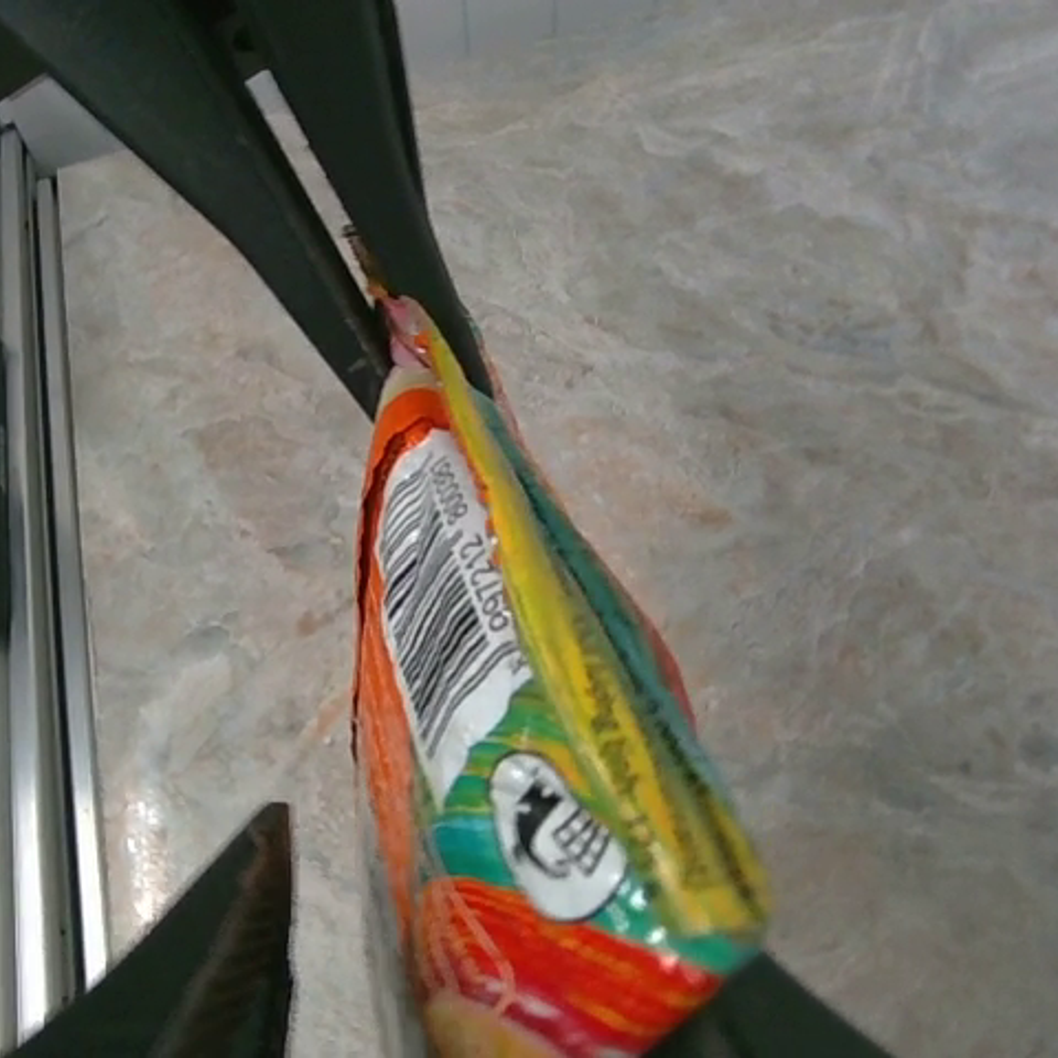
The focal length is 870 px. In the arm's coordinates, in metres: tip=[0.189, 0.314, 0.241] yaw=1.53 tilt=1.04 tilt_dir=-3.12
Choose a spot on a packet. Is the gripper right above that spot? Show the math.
Packet: pixel (514, 728)
Spot straight below the gripper: (441, 845)
Offset right in the picture ~ 0.009 m
Offset up in the picture ~ -0.001 m
Picture right, in the arm's axes = (cos(yaw), sin(yaw)) = (cos(1.53), sin(1.53)) = (0.041, 0.999)
Picture up, in the arm's axes = (-sin(yaw), cos(yaw)) = (-0.999, 0.041)
Move = offset right * picture right + offset up * picture up = 0.009 * (0.041, 0.999) + (-0.001) * (-0.999, 0.041) = (0.001, 0.009) m
New position = tip + move = (0.189, 0.314) + (0.001, 0.009) = (0.190, 0.323) m
Distance to move = sqrt(0.001**2 + 0.009**2) = 0.009 m
Lined up (within 0.02 m)? 0.009 < 0.02, so yes
